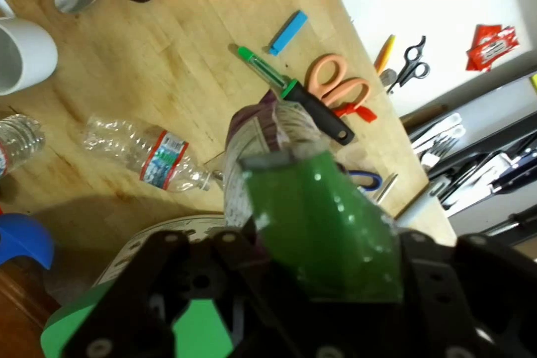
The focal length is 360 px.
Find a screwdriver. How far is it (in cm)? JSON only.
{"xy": [294, 93], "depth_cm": 47.4}
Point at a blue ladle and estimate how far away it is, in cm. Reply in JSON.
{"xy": [25, 236], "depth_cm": 39.5}
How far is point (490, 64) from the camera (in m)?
0.652
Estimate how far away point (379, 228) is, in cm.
10.7
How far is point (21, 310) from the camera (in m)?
0.478
